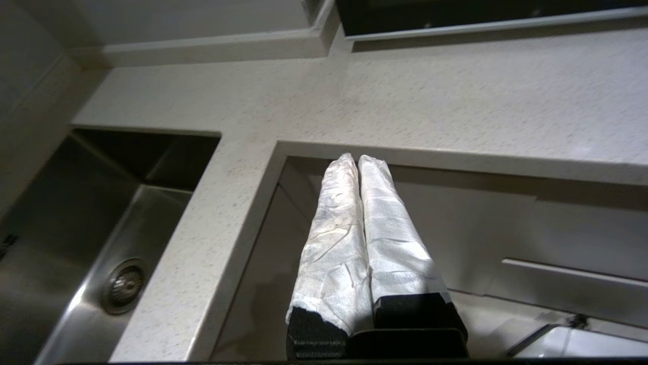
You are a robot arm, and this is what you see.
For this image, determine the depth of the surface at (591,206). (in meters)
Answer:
0.431 m.
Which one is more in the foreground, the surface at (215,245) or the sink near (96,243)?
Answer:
The surface at (215,245).
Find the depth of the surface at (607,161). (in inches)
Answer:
12.8 in.
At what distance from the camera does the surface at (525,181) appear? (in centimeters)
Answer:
42.6 cm.
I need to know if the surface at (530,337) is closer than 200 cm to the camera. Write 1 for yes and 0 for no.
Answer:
1
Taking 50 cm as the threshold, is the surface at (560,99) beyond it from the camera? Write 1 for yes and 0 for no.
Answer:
0
